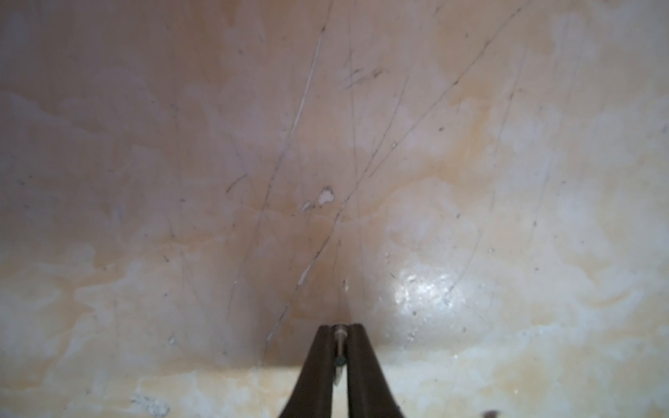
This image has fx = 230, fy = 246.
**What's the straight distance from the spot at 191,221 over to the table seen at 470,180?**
I'd say 11.3cm.

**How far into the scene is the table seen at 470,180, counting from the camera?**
Estimated at 9.5cm.

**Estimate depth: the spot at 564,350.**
Around 10.8cm.

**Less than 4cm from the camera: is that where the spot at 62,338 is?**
no

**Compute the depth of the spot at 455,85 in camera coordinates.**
Looks like 8.9cm.

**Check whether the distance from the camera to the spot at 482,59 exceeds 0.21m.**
no

